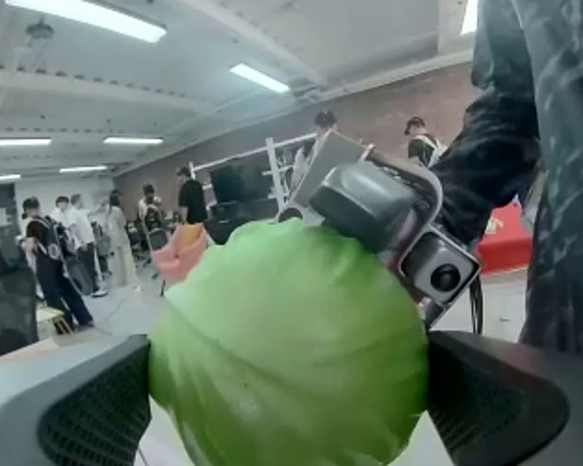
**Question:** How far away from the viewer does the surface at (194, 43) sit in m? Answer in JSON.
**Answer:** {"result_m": 2.43}

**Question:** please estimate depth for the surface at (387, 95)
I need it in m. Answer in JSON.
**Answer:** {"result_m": 3.77}

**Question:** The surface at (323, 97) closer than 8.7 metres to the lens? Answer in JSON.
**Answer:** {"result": true}

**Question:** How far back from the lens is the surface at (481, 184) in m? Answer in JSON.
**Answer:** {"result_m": 0.24}

